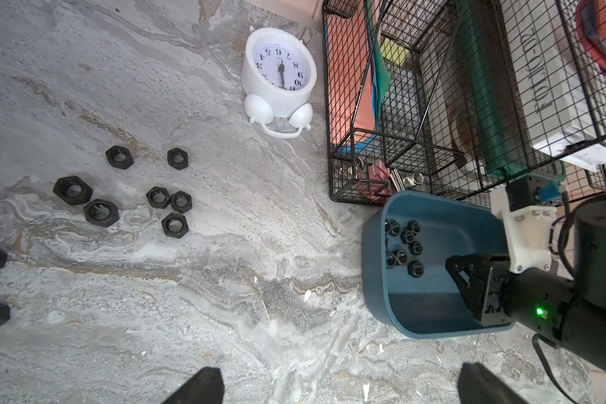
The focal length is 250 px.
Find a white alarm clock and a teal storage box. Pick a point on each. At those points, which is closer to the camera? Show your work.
White alarm clock: at (278, 63), depth ≈ 31.0 cm
Teal storage box: at (421, 305), depth ≈ 35.9 cm
Compare the depths: 31.0 < 35.9
Closer: white alarm clock
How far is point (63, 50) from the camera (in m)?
0.24
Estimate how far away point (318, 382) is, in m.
0.28
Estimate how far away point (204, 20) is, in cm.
31.0
